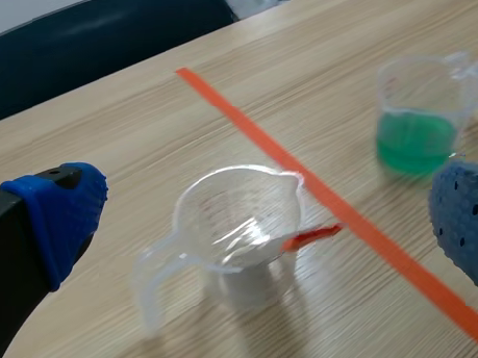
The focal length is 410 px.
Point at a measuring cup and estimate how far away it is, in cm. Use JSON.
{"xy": [237, 207], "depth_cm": 34.0}
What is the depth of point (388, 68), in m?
0.402
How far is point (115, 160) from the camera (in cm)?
47.3
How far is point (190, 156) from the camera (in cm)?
46.5
